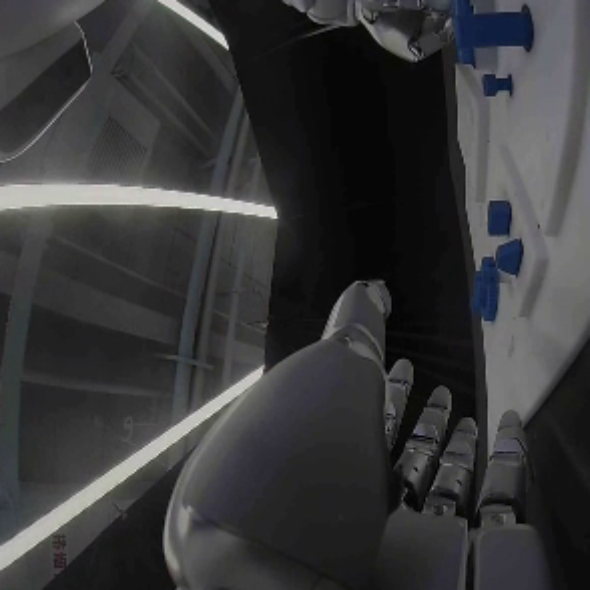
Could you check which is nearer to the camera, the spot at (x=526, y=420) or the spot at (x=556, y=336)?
That would be the spot at (x=556, y=336).

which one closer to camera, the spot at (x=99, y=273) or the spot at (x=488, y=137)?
That would be the spot at (x=488, y=137).

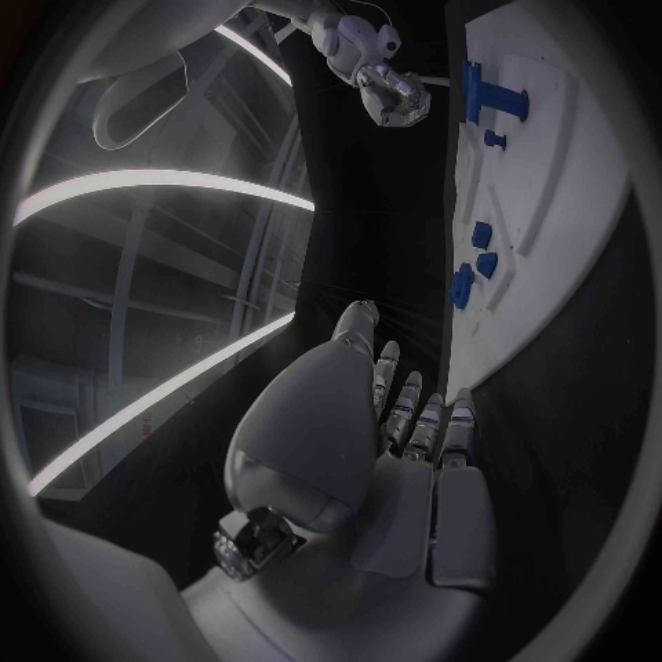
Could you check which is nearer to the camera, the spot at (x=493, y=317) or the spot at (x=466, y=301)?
That would be the spot at (x=493, y=317).

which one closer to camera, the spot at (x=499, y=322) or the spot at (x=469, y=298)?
That would be the spot at (x=499, y=322).

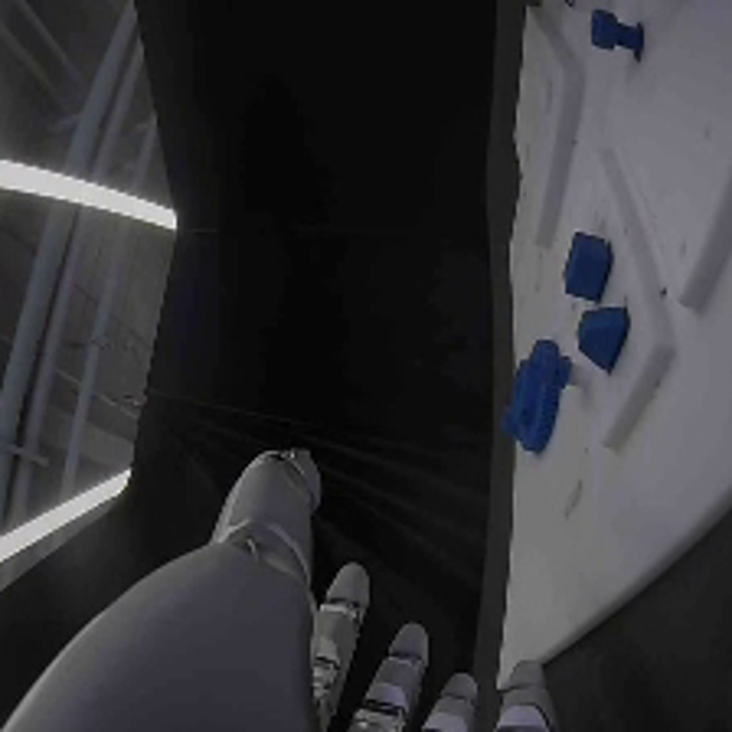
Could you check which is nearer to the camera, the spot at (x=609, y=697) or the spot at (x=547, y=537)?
That would be the spot at (x=609, y=697).

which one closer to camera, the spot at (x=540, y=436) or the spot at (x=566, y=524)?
That would be the spot at (x=566, y=524).

